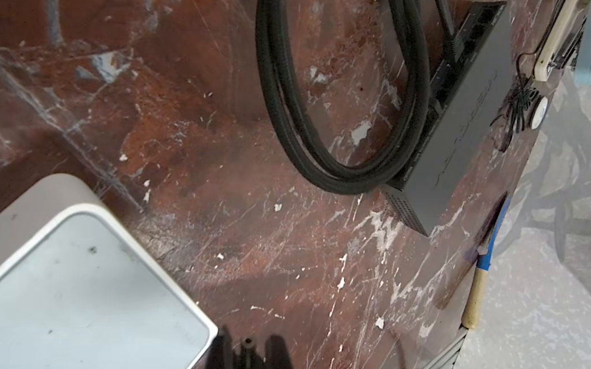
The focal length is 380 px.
- Distance from camera: which is greater, the point at column 344, row 49 or the plug at pixel column 245, row 346? Answer in a sentence.
- For the point at column 344, row 49 versus the plug at pixel column 245, row 346, the deeper object is the point at column 344, row 49.
- The point at column 470, row 235 vs the point at column 553, row 154: is the first one nearer the camera?
- Yes.
- The point at column 337, row 94 or the point at column 388, row 287: which one is nearer the camera? Answer in a sentence.
- The nearer to the camera, of the point at column 337, row 94 and the point at column 388, row 287, is the point at column 337, row 94.
